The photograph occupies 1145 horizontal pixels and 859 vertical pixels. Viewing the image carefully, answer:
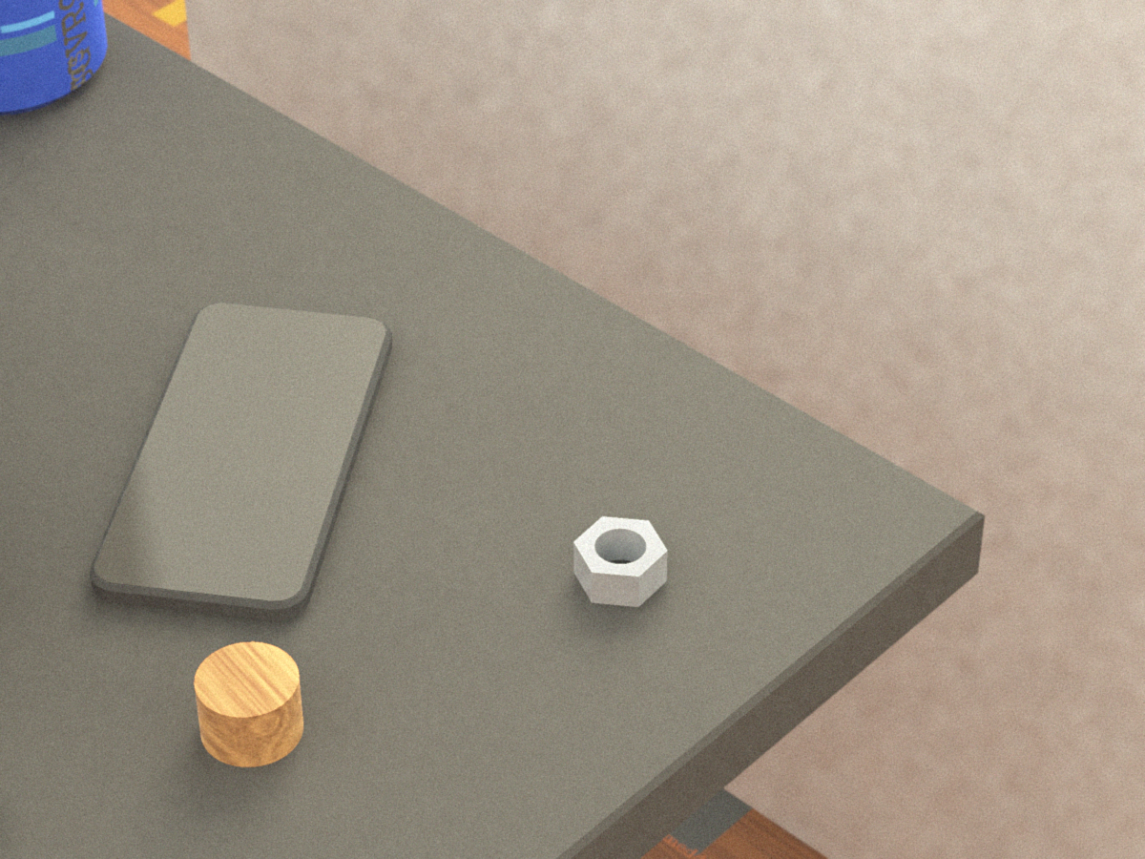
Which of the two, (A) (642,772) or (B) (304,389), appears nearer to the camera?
(A) (642,772)

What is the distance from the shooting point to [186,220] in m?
1.079

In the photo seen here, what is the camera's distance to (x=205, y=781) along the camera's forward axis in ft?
2.862

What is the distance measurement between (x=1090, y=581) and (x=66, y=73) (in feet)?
1.806

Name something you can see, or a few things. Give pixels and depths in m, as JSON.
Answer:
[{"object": "nut", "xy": [620, 576], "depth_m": 0.919}]

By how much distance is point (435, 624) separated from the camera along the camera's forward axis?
921 mm

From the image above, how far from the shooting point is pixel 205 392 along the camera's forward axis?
0.993 m

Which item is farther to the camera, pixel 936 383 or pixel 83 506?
pixel 936 383

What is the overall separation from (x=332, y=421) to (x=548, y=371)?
0.080 metres

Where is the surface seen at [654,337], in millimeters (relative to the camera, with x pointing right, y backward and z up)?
(28, -1027, 32)

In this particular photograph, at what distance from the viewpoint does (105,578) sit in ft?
3.036

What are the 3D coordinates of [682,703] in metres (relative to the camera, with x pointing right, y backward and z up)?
(0.033, -0.895, -0.083)

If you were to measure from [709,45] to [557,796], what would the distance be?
23.61 inches

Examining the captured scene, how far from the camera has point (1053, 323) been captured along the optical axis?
131.9 cm

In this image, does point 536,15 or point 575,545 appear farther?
point 536,15

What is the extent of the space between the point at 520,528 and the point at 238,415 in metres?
0.106

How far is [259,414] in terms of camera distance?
984mm

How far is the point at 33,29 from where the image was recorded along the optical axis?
110.3 centimetres
